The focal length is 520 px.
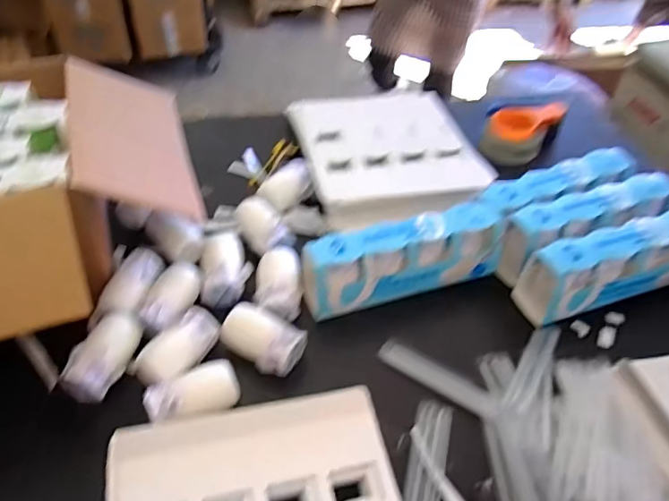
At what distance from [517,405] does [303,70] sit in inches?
83.24

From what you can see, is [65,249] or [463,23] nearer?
[65,249]

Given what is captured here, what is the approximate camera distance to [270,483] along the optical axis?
51.5cm

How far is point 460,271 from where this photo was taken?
727mm

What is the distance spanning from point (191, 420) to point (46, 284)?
0.206 m

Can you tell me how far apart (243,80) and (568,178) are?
2.028 meters

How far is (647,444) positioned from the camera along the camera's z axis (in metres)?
0.559

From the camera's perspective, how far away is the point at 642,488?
0.538 metres

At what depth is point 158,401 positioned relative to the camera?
1.800ft

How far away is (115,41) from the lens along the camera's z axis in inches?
88.13

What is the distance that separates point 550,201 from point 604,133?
0.389 metres

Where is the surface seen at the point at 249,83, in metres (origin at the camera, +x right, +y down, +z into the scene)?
(-0.413, -0.808, 2.492)

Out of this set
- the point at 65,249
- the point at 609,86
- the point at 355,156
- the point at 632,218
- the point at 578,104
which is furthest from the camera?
the point at 609,86

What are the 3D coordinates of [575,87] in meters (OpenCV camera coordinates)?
(0.635, -0.432, 1.405)

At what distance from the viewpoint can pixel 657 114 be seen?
1273 millimetres

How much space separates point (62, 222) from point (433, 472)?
47.5 centimetres

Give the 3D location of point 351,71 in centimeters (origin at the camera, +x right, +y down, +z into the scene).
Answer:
(7.6, -82.4, 238.8)

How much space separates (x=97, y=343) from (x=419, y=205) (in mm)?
463

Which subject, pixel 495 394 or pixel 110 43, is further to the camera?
pixel 110 43

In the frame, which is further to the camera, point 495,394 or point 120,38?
point 120,38

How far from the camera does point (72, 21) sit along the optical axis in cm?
211.7

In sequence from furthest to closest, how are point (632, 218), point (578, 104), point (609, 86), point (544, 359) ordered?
point (609, 86)
point (578, 104)
point (632, 218)
point (544, 359)

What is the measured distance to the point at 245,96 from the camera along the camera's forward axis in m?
2.507
